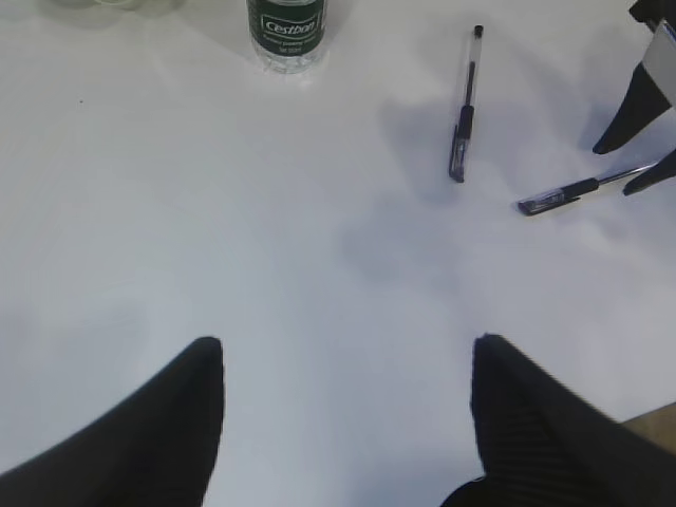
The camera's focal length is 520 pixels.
So how far away from us is the bottle at <286, 26> in this picture? Answer in millimeters.
=> 372 millimeters
Is the point at <513, 127> farther from the camera than the point at <176, 329>, or is it the other way around?
=> the point at <513, 127>
Tell me the distance from the viewpoint to the point at <212, 107>. Answer in millimeters.
=> 411 millimeters
Please tell me the depth of the point at <192, 446> as seen from the camera. Answer in millimeters.
=> 99 millimeters
Depth reading at the point at <674, 432>? Answer in millimeters.
=> 366 millimeters
